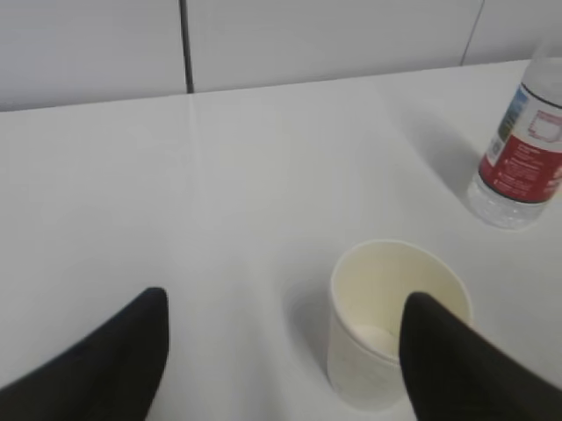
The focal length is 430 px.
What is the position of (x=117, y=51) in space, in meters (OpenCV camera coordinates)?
(-0.180, -0.159, 0.477)

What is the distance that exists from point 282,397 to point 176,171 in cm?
22.3

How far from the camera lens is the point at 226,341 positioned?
0.902 ft

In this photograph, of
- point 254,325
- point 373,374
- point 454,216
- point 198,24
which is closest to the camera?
point 373,374

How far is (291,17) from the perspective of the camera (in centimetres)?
51.2

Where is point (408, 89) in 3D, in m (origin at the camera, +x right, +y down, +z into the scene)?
(0.158, -0.132, 0.538)

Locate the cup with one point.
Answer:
(396,319)

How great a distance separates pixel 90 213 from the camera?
350 mm

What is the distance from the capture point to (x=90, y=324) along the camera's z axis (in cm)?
27.9

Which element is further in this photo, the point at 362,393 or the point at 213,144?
the point at 213,144

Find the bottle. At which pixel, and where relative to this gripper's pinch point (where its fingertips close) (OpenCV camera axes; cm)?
(524, 149), offset (17.4, -6.6, 19.5)

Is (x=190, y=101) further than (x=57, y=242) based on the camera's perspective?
Yes

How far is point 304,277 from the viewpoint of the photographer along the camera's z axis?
314mm

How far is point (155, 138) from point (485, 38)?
1.618 ft

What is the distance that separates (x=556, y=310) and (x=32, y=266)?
1.212 feet

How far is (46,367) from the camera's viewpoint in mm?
79

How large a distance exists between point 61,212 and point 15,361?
0.126 m

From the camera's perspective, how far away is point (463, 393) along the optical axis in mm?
85

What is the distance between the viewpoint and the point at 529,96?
0.308 metres
